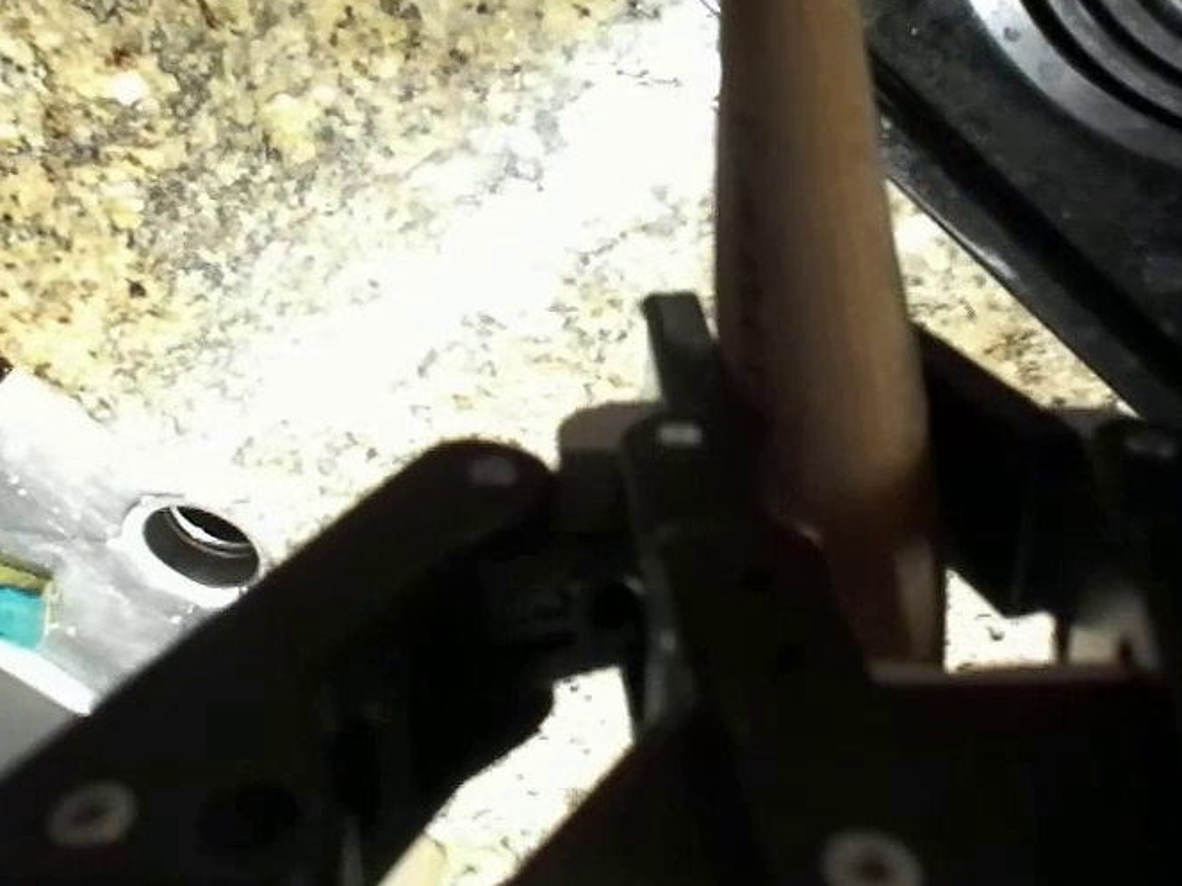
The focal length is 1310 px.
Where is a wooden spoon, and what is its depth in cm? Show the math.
Location: (813, 325)
Edges: (718, 151), (876, 134)
Size in pixels = √((876 − 718)² + (151 − 134)²) = 159 px
Physical size ≈ 1.8 cm
Distance from the camera = focal length × physical size / size in pixels = 1310 × 1.8 / 159 = 14.8 cm
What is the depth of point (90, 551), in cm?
97.5
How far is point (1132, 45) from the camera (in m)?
0.360
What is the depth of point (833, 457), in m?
0.138
